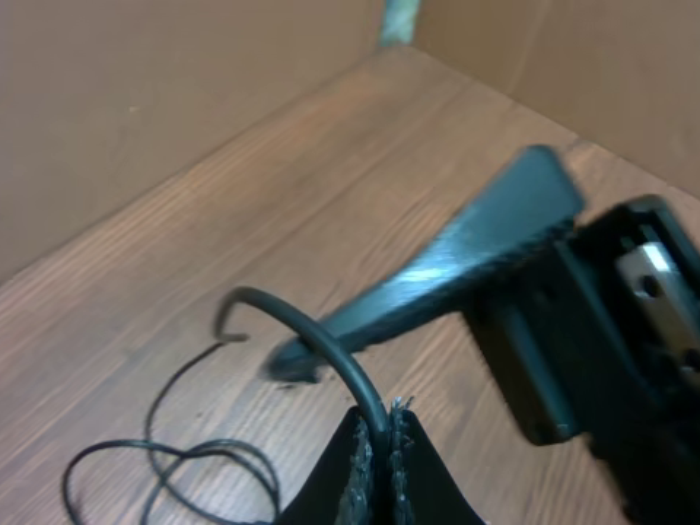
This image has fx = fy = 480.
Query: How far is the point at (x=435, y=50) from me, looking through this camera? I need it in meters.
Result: 0.860m.
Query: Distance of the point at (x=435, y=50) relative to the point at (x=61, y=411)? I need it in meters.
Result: 0.787m.
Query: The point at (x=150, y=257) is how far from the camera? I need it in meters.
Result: 0.544m.
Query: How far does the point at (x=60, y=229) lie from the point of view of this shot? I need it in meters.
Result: 0.529m.
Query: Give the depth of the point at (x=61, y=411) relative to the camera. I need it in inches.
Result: 17.3in.
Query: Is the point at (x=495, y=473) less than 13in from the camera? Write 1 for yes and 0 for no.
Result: 0
